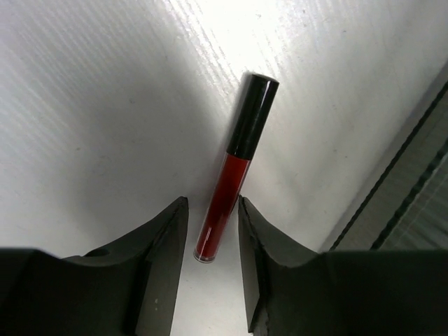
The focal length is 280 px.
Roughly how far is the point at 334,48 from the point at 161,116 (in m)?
0.087

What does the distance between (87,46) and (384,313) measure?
0.422 ft

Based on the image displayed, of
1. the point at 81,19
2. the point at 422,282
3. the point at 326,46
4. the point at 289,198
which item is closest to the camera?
the point at 422,282

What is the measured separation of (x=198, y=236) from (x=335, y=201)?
0.085 metres

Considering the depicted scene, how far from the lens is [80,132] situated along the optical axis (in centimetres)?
12.5

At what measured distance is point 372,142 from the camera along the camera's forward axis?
0.153 meters

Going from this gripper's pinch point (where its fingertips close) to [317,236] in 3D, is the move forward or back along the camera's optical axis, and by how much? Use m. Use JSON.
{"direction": "forward", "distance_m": 0.027}

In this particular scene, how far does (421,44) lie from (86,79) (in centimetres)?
16.0

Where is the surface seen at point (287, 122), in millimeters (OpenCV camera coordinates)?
(32, -25, 140)

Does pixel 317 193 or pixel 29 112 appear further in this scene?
pixel 317 193

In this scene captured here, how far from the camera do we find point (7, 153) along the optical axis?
12.3 centimetres

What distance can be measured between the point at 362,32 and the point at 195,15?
3.08 inches

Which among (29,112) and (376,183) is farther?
(376,183)

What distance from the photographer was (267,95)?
0.404ft

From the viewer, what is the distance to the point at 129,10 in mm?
109

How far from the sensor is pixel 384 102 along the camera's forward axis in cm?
14.4

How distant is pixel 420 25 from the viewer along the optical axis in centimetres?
13.0

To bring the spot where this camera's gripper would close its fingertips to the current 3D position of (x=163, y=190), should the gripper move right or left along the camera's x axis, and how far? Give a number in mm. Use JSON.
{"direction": "left", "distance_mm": 26}

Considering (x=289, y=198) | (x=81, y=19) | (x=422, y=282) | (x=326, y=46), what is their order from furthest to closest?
(x=289, y=198) → (x=326, y=46) → (x=81, y=19) → (x=422, y=282)

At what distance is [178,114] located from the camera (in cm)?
12.9

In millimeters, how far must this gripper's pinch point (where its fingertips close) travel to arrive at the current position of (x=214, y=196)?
7

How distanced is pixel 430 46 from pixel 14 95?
195 mm

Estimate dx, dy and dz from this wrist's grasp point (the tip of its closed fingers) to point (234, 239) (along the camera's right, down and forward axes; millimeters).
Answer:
(13, 24, 17)

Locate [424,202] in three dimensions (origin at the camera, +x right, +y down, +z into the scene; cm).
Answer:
(9.5, 1.4, 12.9)

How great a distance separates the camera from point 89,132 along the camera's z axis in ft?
0.412

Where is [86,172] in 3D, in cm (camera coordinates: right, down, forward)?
(-6.7, 0.0, 13.3)

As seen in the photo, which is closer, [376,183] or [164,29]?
[164,29]
